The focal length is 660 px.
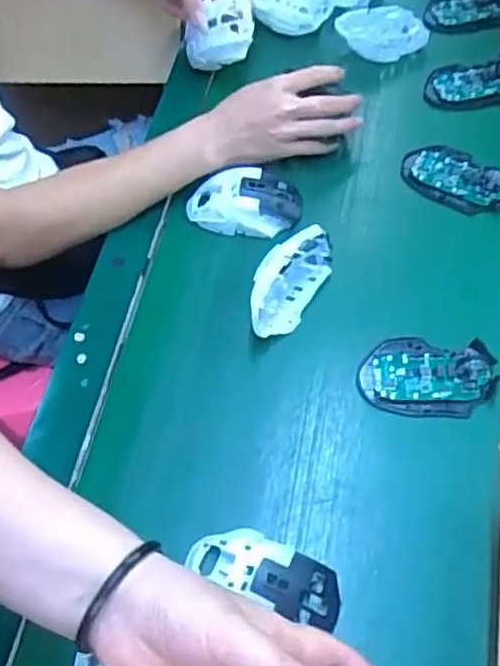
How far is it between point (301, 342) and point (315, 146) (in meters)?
0.22

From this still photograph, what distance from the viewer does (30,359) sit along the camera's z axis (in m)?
0.91

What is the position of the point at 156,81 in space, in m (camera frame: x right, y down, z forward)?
(-0.127, -0.345, 0.921)

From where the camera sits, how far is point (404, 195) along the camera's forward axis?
685 mm

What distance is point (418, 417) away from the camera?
56.0 centimetres

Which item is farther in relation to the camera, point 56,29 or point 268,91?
point 56,29

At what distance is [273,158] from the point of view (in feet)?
2.28

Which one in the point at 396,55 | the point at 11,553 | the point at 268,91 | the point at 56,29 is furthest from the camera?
the point at 56,29

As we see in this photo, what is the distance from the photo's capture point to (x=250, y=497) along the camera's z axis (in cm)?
54.0

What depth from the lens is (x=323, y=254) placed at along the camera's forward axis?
63.0 centimetres

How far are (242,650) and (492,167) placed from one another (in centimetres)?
54.8

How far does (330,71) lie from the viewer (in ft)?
2.22

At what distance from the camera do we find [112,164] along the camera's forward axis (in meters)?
0.68

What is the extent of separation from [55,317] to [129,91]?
0.35m

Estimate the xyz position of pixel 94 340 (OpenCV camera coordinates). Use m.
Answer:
(-0.144, 0.007, 0.625)

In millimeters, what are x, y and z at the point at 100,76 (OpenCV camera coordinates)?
(-209, -360, 947)

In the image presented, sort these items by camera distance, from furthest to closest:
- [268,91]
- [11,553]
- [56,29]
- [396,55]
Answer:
[56,29], [396,55], [268,91], [11,553]

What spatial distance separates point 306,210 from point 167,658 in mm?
472

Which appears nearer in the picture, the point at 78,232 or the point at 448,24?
the point at 78,232

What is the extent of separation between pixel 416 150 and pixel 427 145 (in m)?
0.01

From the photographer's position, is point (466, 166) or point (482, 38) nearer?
point (466, 166)

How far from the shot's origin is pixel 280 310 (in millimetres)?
606

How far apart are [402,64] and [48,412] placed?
0.57 meters
